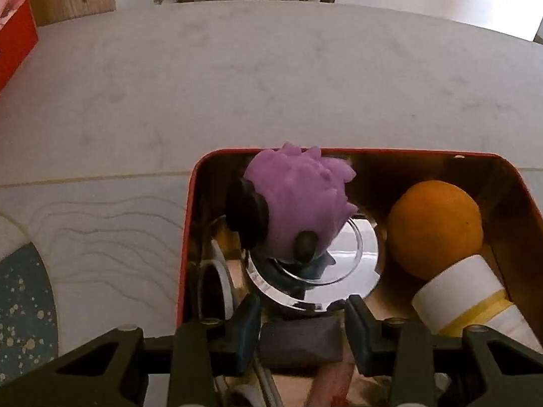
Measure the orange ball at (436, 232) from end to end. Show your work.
Actual size ≈ 4.5 cm
Edge pixels: (410, 187), (454, 264)
Size in the image = √((454 − 410)² + (264 − 187)²) = 89 px
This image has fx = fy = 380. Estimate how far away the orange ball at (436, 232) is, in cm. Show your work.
Depth = focal length × actual size / size in the image = 380 × 4.5 / 89 = 19.2 cm
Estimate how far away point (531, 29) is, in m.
1.13
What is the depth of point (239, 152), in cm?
18.2
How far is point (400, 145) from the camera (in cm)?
29.1
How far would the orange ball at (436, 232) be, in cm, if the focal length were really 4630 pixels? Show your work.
Depth = focal length × actual size / size in the image = 4630 × 4.5 / 89 = 234.1 cm
